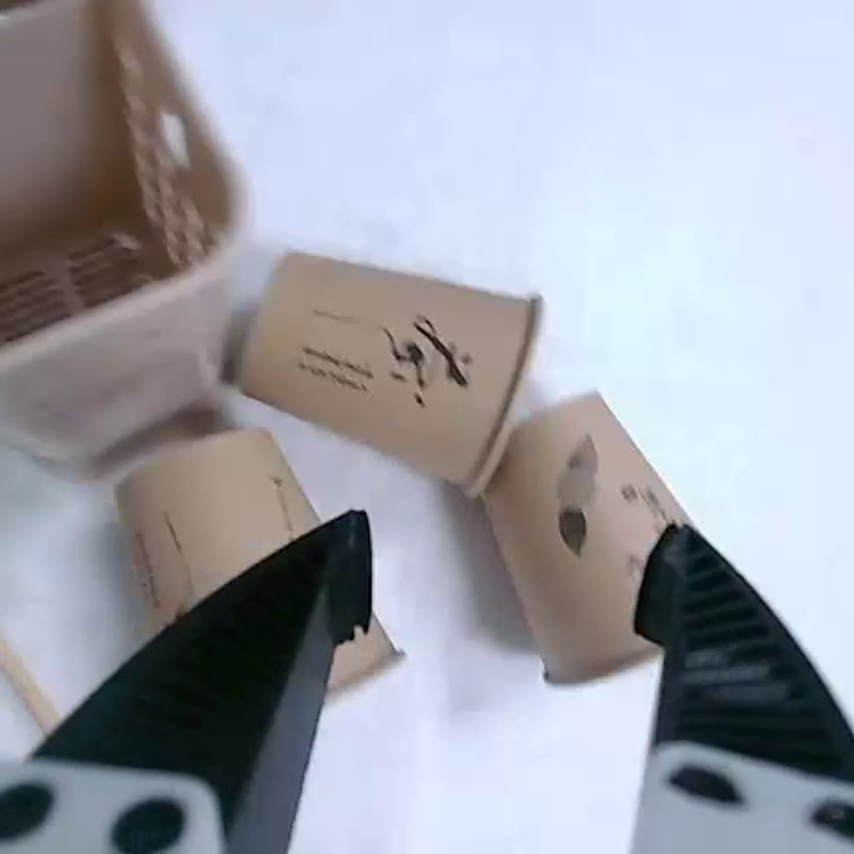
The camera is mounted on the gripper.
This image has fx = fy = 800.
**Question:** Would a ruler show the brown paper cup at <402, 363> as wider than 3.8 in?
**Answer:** no

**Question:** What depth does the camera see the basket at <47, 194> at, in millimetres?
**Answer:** 258

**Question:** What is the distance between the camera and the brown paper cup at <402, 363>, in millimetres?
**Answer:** 247

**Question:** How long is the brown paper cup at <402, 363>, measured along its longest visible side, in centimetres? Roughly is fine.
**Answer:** 9

